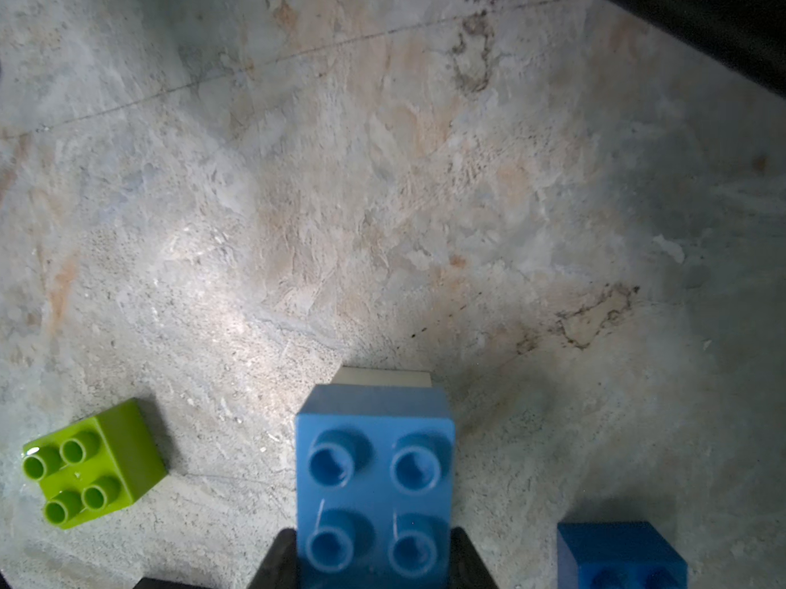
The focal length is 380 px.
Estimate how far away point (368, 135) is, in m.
0.120
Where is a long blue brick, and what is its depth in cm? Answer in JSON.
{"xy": [373, 434], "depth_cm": 7.4}
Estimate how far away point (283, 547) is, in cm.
7.5
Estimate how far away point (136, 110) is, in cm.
12.4
